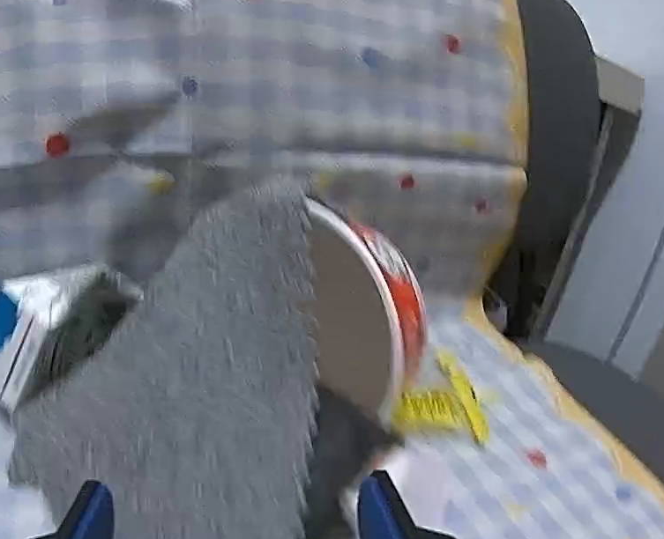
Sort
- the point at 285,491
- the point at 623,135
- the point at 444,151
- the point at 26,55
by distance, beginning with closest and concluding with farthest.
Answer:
the point at 285,491 → the point at 26,55 → the point at 444,151 → the point at 623,135

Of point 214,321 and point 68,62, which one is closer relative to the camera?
point 214,321

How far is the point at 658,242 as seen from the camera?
2.125 feet

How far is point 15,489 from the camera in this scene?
23.7 centimetres

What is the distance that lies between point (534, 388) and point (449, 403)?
0.333ft

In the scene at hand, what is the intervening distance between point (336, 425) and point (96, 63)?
262mm

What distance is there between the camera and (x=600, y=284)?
743mm

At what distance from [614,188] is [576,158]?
27.3 cm

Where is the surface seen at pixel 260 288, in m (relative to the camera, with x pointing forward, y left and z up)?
(0.243, 0.032, -0.008)

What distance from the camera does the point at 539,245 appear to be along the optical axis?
0.524 meters

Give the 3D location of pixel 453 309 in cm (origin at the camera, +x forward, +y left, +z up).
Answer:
(52.2, -11.9, -3.6)

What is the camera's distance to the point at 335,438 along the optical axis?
0.213 m

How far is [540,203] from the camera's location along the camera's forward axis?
1.629 ft

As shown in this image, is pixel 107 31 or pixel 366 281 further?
pixel 107 31

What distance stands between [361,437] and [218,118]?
0.739 ft

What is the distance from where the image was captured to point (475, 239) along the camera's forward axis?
48.5 centimetres

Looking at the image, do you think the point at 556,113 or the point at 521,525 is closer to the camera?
the point at 521,525

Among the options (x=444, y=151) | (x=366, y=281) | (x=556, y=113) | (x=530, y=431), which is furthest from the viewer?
(x=556, y=113)

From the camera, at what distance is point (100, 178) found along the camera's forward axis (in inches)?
12.99

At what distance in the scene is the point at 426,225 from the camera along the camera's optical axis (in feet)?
1.476

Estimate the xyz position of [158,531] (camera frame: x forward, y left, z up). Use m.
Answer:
(0.188, 0.067, -0.103)

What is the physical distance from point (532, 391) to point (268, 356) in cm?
29.2

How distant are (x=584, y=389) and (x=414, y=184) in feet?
0.770
